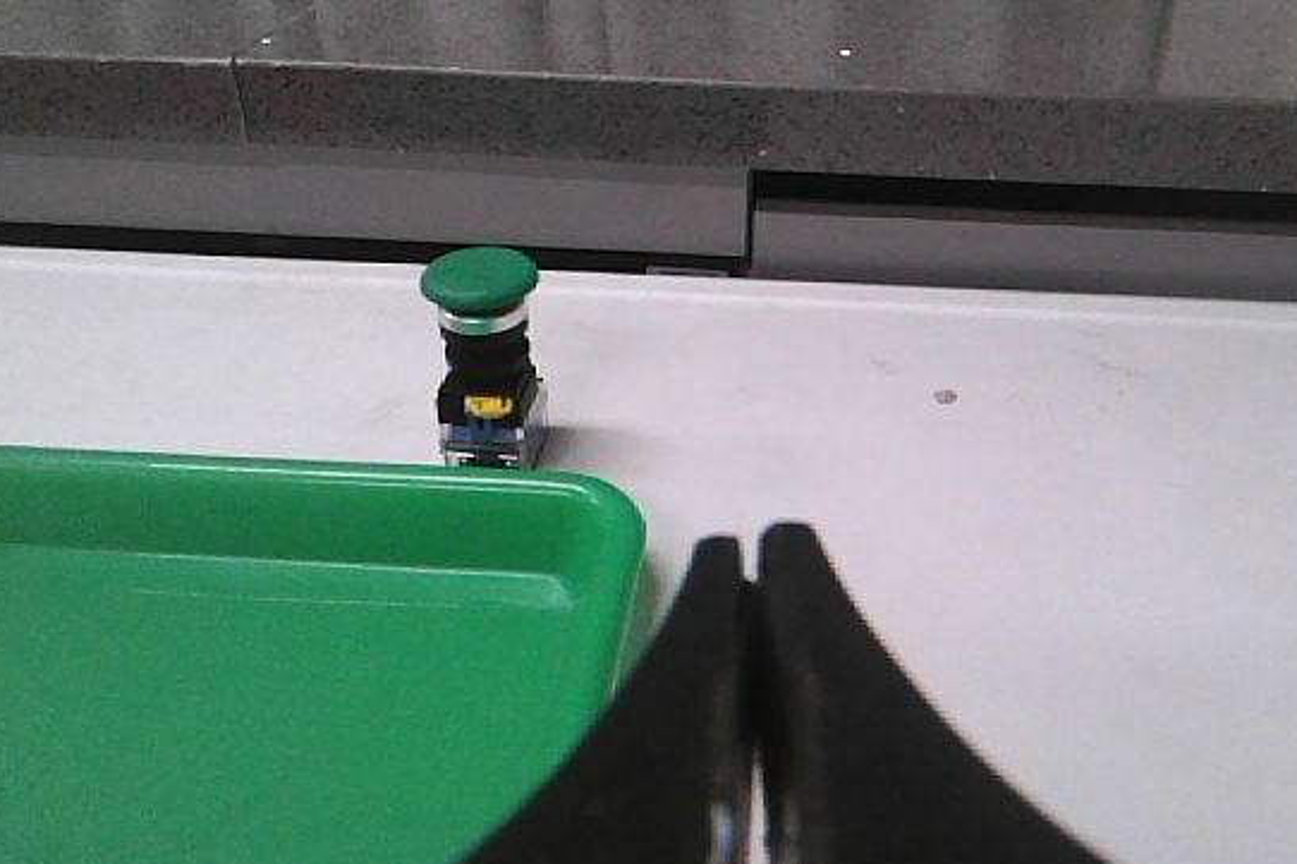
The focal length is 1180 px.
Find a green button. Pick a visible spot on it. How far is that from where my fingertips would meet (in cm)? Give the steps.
Where the fingertips would meet: pixel (774, 621), depth ~ 11.7 cm
Green button: pixel (482, 278), depth ~ 38.6 cm
Forward = object depth - fingertip depth = 38.6 - 11.7 = 26.9 cm
Right of the fingertips ~ -8.9 cm
Down from the fingertips ~ -3.8 cm
Total distance = sqrt(forward**2 + right**2 + down**2) = sqrt(26.9**2 + (-8.9)**2 + (-3.8)**2) = 28.6 cm
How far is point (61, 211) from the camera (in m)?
0.56
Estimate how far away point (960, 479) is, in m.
0.42
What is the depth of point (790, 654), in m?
0.09
